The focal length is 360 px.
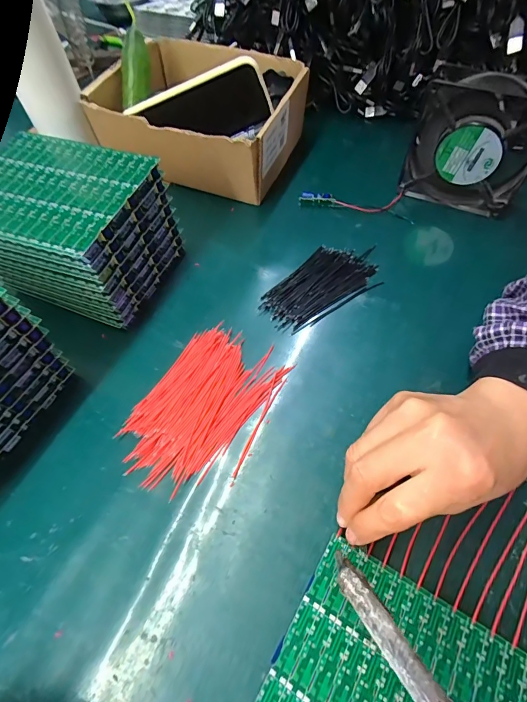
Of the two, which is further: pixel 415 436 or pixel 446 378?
pixel 446 378

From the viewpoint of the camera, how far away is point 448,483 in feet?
0.60

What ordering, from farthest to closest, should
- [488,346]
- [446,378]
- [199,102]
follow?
[199,102] → [446,378] → [488,346]

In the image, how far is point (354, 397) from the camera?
308mm

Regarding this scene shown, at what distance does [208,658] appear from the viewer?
220 mm

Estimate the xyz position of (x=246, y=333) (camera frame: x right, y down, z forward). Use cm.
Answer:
(-1.6, -1.7, 34.2)

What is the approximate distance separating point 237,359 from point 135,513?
0.14 metres

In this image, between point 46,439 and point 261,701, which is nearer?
point 261,701

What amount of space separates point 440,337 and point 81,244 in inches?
12.49

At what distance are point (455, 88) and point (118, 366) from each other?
39.8cm

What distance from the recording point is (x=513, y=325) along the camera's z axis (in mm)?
263

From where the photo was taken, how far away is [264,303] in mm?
355

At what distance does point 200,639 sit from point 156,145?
457 millimetres

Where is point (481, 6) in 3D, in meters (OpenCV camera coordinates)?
(0.227, -0.359, 0.378)

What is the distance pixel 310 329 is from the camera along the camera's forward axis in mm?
342

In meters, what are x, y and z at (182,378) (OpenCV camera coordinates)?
(-0.070, 0.024, 0.314)

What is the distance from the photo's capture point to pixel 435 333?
0.34m

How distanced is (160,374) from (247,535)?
155mm

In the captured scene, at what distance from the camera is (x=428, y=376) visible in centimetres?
31.5

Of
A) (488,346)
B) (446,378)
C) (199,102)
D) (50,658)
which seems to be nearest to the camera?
(50,658)

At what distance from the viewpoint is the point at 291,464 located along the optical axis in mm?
278

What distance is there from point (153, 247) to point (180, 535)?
0.25m

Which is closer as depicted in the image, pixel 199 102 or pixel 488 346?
pixel 488 346
